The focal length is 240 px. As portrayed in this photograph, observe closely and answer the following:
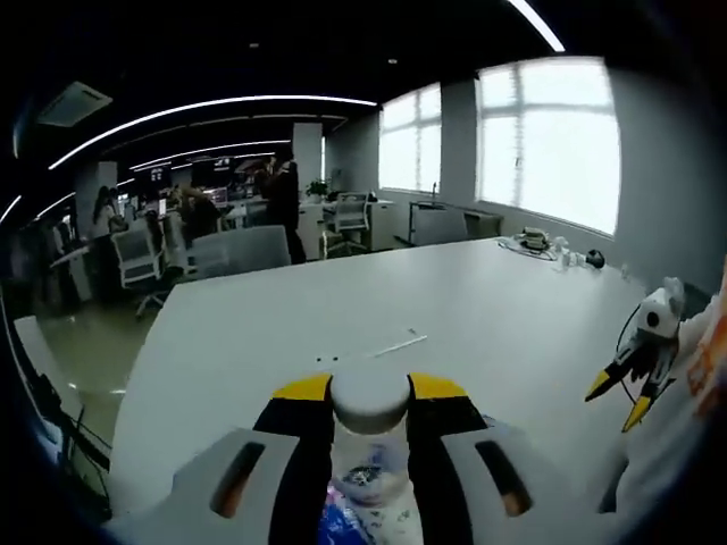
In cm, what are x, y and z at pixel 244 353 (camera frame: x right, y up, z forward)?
(-27.6, -18.2, 45.2)

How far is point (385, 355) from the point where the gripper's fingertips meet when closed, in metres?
0.37

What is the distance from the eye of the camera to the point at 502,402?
0.33m

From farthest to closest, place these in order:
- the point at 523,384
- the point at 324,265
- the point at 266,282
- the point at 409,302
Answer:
the point at 324,265
the point at 266,282
the point at 409,302
the point at 523,384

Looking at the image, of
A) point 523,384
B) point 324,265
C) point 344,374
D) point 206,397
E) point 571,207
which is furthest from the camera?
point 571,207

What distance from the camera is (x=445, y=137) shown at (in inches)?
111.48

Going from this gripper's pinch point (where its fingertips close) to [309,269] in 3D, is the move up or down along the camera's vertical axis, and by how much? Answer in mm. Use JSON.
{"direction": "up", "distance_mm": 54}

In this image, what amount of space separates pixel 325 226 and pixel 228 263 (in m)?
2.55

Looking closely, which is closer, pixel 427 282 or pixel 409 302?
pixel 409 302

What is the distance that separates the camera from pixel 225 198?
270.3 cm

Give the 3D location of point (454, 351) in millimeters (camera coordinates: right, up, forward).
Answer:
(183, -176, 480)

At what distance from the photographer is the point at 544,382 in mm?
356

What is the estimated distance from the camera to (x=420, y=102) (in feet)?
10.13

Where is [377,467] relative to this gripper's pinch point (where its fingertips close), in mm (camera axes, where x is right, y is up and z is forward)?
(12, -215, 120)

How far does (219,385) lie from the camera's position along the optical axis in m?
0.35

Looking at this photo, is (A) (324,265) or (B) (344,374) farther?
(A) (324,265)

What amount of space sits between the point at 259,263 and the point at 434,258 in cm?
78.2

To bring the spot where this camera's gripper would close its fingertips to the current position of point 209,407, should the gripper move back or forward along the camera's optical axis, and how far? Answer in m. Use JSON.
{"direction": "forward", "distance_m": 0.177}

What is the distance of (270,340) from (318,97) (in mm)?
4281

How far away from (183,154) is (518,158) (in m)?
6.38

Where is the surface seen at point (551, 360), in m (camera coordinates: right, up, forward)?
(0.417, -0.208, 0.409)

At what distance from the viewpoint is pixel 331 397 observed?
88 millimetres

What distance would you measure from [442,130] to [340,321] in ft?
10.70

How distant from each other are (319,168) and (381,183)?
6.195 feet

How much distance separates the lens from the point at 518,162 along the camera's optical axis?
204.5 centimetres

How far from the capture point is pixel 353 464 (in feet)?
0.81

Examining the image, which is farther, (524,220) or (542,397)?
(524,220)
